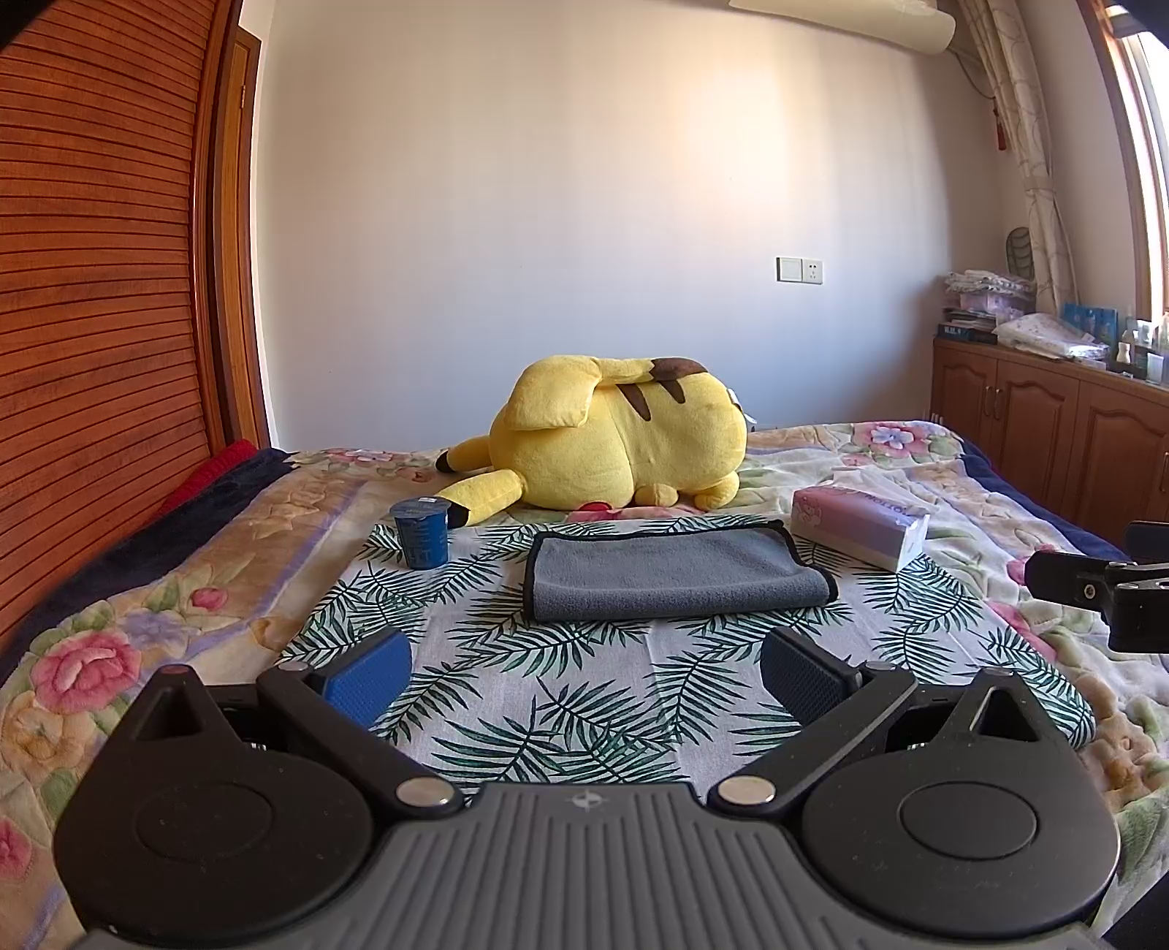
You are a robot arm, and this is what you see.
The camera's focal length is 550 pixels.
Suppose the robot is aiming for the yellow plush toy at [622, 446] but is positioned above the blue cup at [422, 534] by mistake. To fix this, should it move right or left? right
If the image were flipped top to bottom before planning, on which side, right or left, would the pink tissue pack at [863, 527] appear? right
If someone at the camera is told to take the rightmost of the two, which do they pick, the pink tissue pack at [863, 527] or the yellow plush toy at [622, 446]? the pink tissue pack
